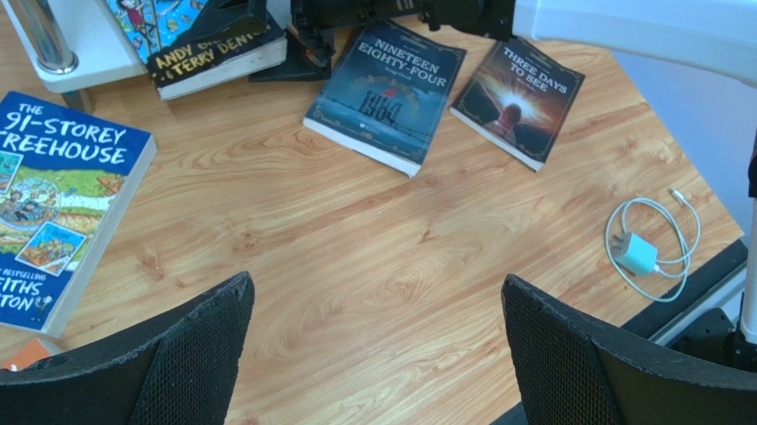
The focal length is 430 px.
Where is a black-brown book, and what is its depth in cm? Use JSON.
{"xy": [519, 100], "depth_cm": 61.4}
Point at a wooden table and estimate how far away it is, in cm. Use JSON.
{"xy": [367, 245], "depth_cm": 47.2}
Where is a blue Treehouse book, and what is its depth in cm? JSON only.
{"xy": [36, 205], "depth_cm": 36.4}
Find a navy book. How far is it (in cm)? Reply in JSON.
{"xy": [387, 95], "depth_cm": 52.9}
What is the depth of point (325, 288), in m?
0.440
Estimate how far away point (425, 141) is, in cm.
50.9
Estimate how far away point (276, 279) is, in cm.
42.9
